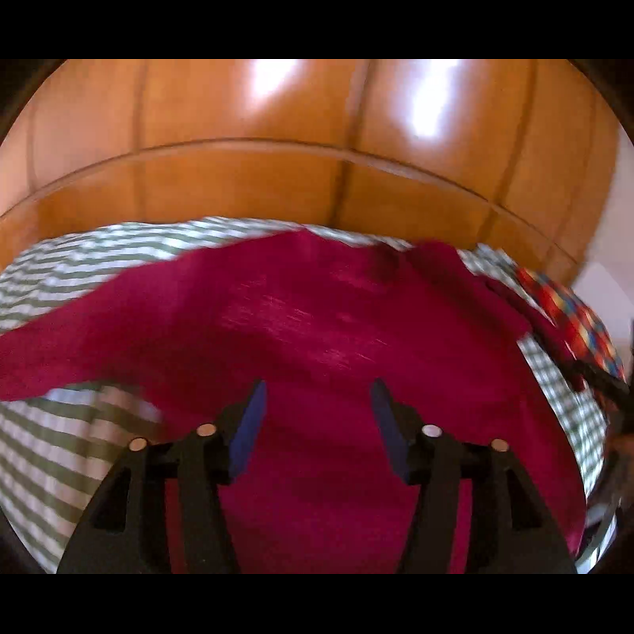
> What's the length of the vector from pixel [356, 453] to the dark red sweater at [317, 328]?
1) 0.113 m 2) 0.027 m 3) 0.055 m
1
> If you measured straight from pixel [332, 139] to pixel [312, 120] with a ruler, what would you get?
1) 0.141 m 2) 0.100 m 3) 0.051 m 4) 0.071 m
3
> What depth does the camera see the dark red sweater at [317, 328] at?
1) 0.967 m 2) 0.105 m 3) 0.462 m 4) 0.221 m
4
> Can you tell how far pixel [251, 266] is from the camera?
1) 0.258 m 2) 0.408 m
1
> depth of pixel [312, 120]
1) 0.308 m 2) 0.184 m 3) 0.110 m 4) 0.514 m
1
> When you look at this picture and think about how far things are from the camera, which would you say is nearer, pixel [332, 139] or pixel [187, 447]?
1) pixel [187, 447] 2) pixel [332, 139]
1
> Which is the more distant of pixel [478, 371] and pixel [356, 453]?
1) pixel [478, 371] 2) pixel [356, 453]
1
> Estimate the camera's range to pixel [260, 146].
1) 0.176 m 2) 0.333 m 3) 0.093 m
2
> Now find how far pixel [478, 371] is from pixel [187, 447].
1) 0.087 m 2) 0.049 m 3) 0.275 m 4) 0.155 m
3
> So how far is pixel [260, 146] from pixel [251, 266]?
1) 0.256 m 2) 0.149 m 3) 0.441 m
1
